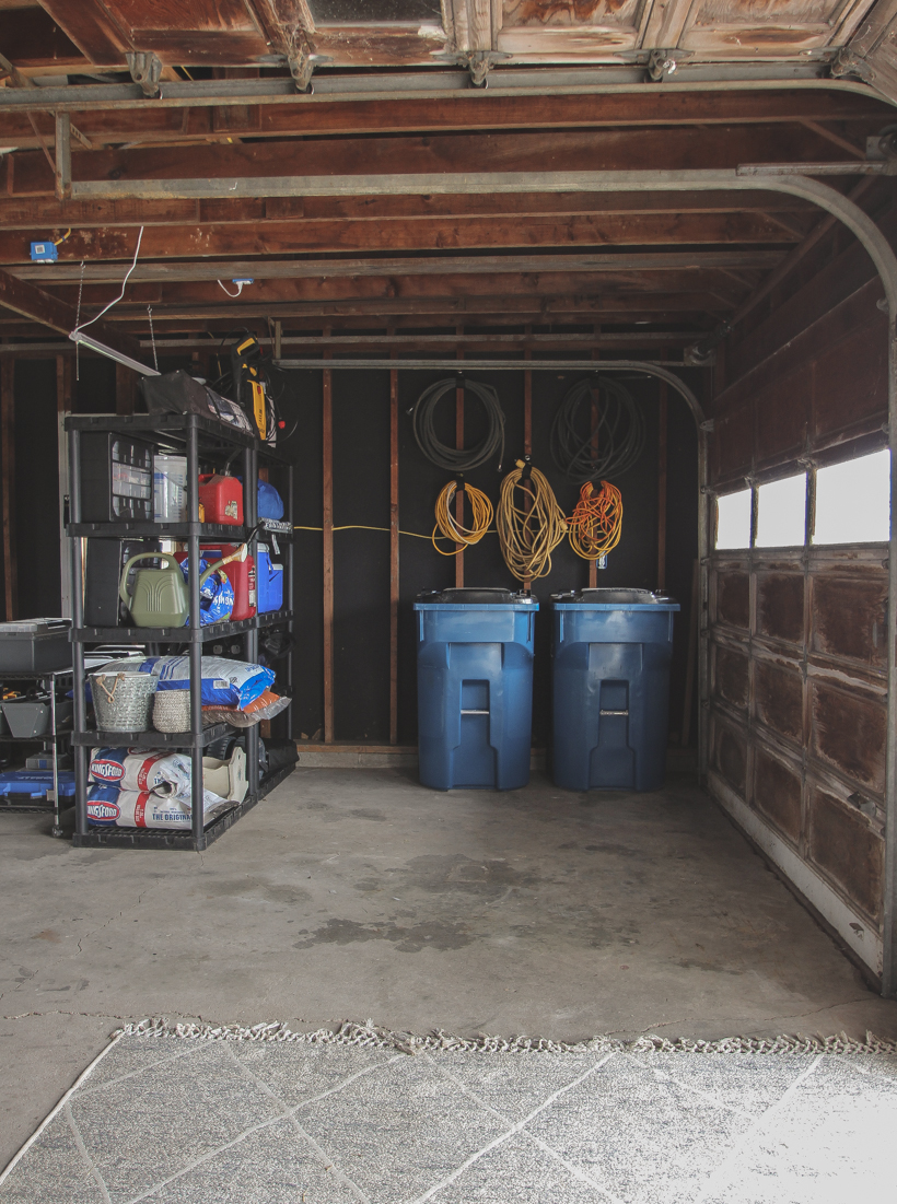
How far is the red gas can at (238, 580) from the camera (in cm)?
403.5
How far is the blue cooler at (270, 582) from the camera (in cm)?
443.8
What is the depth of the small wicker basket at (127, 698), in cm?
355.5
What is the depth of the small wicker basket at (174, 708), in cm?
351.6
